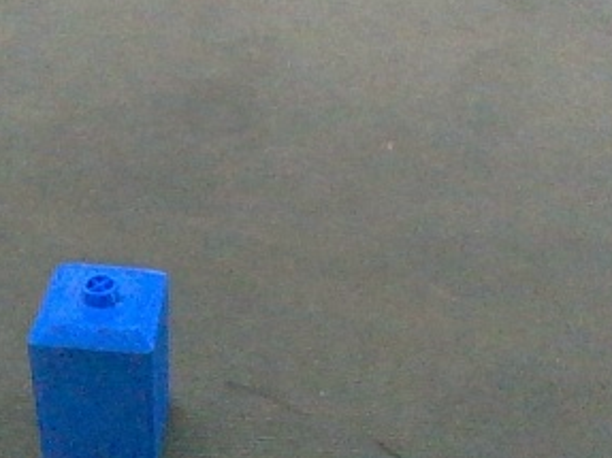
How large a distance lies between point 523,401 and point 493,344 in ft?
0.124

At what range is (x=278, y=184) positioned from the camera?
21.11 inches

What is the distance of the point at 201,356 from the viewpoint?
1.320ft

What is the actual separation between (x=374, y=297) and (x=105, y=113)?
0.258m

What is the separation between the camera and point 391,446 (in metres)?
0.369

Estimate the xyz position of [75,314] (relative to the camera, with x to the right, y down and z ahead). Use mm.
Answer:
(-85, 31, 315)

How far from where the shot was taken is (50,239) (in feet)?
1.537

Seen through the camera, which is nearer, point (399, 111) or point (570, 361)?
point (570, 361)

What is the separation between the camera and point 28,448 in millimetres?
350

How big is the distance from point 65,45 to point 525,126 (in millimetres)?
371

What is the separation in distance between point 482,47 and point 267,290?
405mm

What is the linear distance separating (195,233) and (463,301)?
15.0 centimetres

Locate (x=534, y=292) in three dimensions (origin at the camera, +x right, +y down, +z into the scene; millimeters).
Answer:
(119, 33, 465)

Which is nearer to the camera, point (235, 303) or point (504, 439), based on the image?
point (504, 439)

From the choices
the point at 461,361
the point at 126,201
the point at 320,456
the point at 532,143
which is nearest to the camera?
the point at 320,456

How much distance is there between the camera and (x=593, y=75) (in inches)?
28.55

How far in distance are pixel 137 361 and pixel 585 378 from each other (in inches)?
8.57

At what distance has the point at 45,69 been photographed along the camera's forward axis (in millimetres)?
654

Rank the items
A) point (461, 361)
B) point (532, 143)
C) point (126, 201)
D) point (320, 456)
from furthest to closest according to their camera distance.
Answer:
point (532, 143) → point (126, 201) → point (461, 361) → point (320, 456)

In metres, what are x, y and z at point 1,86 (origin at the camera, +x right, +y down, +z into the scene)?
(-0.228, -0.107, 0.623)

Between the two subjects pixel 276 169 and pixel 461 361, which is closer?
pixel 461 361

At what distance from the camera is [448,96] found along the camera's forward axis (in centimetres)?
66.8

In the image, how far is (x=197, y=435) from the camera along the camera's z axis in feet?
1.192
